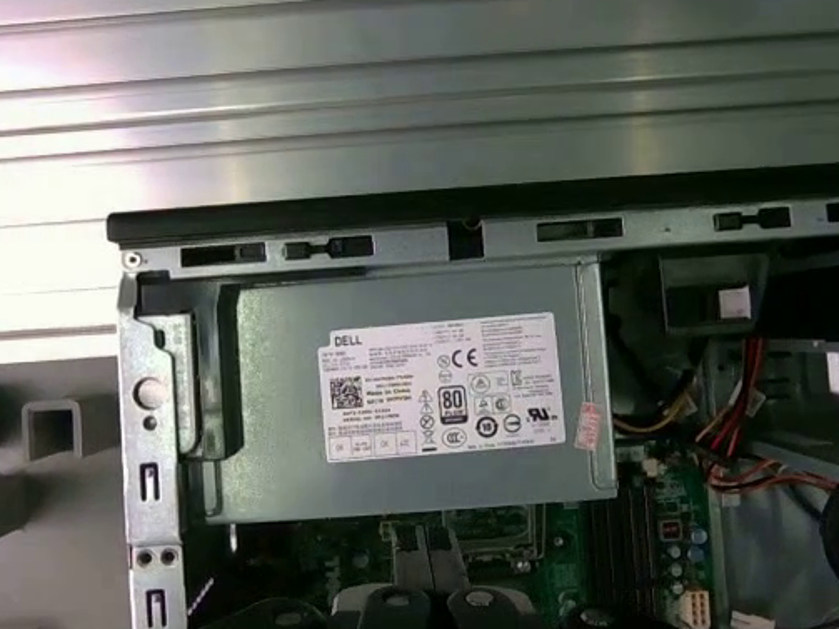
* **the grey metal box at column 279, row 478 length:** 11.8 centimetres.
